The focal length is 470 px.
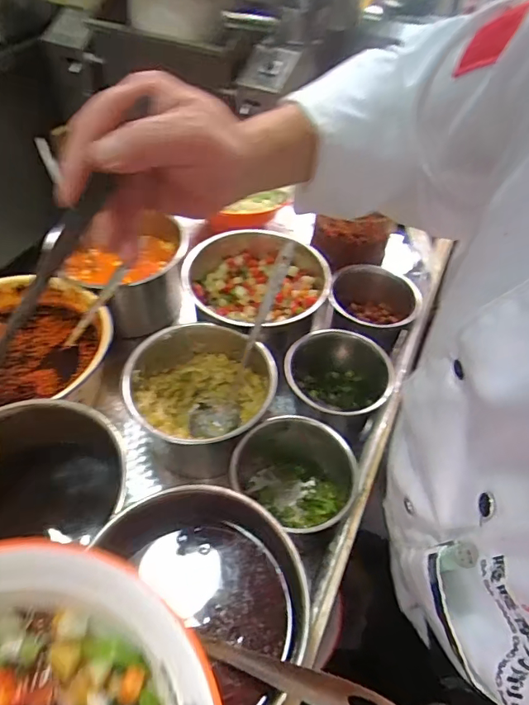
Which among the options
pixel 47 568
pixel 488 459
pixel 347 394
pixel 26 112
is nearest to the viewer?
pixel 47 568

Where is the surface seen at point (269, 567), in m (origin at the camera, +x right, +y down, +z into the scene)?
(0.005, 0.181, 0.397)

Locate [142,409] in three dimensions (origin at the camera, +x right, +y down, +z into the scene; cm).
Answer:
(-13.2, 6.1, 51.3)

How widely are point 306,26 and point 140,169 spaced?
1277 mm

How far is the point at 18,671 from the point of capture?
229mm

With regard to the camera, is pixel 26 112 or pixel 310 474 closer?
pixel 310 474

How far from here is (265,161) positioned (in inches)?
11.87

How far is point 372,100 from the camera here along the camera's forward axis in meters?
0.34

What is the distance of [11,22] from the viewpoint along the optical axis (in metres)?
1.35

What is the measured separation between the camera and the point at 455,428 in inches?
12.09

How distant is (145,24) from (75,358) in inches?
39.30

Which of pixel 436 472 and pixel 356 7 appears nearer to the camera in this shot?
pixel 436 472

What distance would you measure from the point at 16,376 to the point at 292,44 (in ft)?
3.70

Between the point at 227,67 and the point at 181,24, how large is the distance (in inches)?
5.53

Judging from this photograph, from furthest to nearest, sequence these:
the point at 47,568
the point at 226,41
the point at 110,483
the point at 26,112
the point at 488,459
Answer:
the point at 26,112
the point at 226,41
the point at 110,483
the point at 488,459
the point at 47,568

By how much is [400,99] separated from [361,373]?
1.080ft

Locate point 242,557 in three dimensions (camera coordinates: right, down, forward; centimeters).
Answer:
(-1.9, 17.4, 39.9)

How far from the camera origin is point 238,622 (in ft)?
1.20

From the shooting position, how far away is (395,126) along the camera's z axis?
0.35 m

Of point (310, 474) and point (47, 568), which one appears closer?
point (47, 568)

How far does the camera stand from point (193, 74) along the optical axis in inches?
47.35

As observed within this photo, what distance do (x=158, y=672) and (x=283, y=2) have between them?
137.9cm

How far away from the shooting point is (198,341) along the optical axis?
55.1cm
